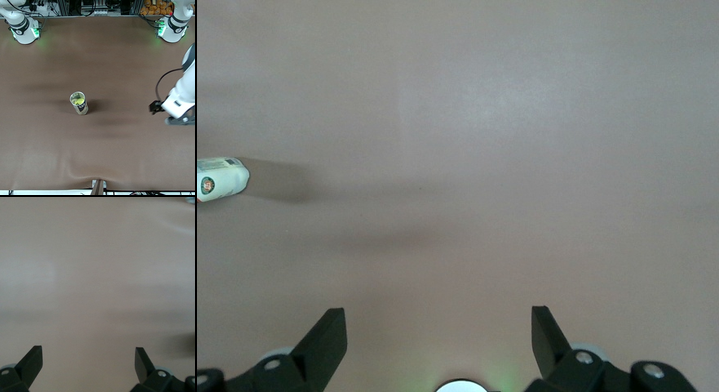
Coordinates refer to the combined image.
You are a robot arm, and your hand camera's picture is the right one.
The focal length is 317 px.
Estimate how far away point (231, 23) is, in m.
0.571
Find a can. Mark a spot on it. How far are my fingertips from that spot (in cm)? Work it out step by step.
Where the fingertips would meet: at (439, 312), depth ≈ 16.4 cm
Can: at (221, 180), depth ≈ 53.3 cm
Ahead = object depth - fingertip depth = 53.3 - 16.4 = 36.9 cm
Right of the fingertips ≈ -39.5 cm
Down from the fingertips ≈ -8.8 cm
Straight-line distance = sqrt(ahead^2 + right^2 + down^2) = sqrt(36.9^2 + (-39.5)^2 + (-8.8)^2) = 54.8 cm
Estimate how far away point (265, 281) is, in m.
0.671
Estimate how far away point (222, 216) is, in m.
0.641
